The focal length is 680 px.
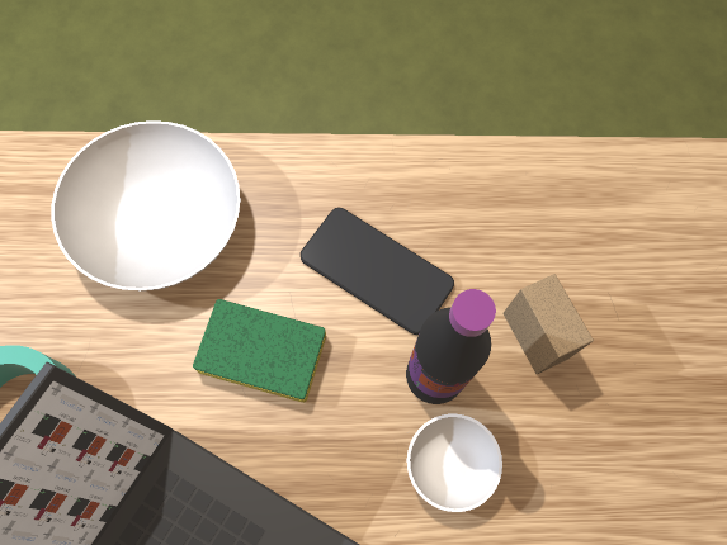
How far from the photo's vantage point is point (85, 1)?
1597 mm

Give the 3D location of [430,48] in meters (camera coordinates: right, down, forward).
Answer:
(0.154, -0.508, 1.570)

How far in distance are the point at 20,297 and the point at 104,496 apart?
9.42 inches

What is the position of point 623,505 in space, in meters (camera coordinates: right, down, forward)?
(0.251, 0.224, 0.645)

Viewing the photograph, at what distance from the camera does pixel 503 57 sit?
1565mm

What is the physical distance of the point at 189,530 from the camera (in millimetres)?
620

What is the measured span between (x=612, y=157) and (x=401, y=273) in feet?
0.921

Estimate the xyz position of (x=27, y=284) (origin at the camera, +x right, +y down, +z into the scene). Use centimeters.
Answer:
(-34.7, 1.3, 71.2)

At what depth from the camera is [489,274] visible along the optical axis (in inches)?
28.46

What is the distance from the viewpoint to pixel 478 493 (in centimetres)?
63.1

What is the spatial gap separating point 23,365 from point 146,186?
22.6 centimetres

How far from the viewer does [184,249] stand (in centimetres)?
72.2

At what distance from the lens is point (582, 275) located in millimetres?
724

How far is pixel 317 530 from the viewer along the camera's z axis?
0.622m

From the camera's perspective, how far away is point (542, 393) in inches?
26.79
